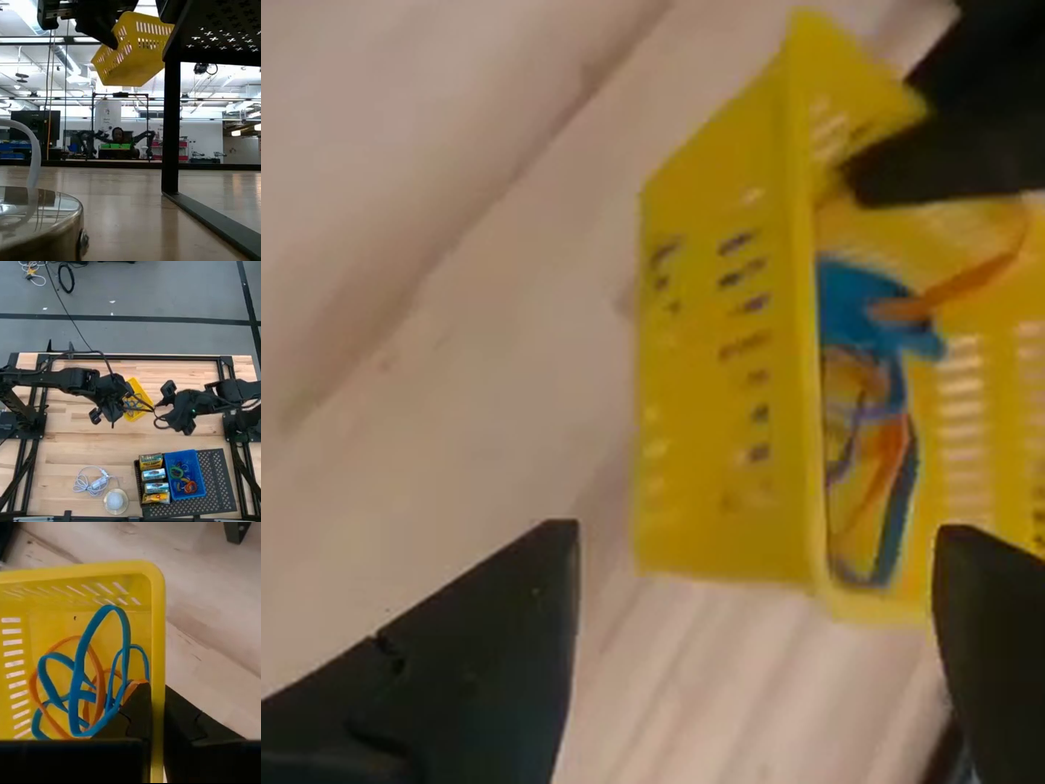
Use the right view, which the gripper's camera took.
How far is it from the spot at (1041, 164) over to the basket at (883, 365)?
64 millimetres.
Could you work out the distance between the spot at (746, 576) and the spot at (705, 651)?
300 millimetres.
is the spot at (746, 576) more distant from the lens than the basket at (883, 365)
No.
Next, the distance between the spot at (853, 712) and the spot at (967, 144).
378 millimetres.
